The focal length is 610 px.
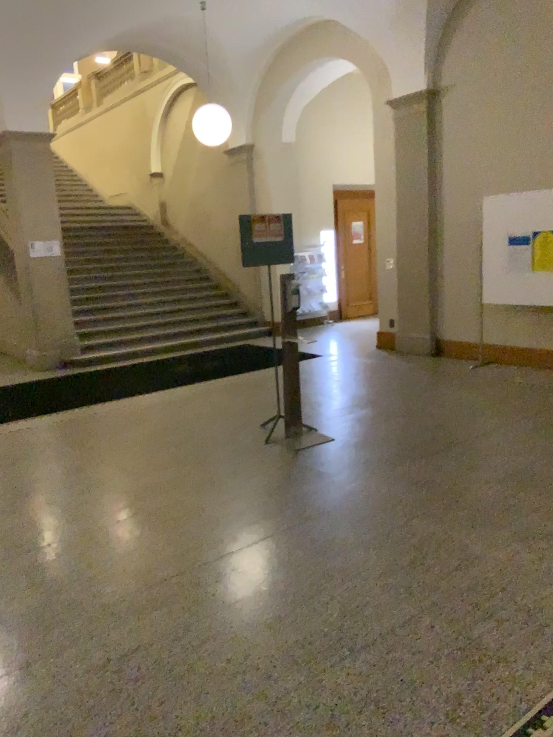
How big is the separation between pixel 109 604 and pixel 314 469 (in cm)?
183

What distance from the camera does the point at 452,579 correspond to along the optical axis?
278 centimetres

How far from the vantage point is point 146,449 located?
487 cm

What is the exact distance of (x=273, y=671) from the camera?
227 cm

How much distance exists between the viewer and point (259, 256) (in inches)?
189

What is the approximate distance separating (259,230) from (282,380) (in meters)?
1.20

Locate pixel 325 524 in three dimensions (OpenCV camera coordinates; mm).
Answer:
(279, 908, 3410)

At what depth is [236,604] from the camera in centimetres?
269

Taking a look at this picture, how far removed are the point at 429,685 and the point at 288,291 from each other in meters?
3.22

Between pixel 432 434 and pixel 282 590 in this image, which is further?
pixel 432 434

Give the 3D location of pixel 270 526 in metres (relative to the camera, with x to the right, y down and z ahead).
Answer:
(-0.03, 0.93, 3.42)

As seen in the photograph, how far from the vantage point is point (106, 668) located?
7.64 feet

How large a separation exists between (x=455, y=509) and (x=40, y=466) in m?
3.03

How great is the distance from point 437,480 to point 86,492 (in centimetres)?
229

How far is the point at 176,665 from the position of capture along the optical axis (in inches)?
91.7

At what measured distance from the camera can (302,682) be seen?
2201mm

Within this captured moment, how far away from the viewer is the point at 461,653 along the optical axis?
7.51ft

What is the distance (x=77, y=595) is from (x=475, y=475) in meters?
2.48

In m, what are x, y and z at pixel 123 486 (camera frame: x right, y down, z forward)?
(-1.02, 0.85, 4.13)
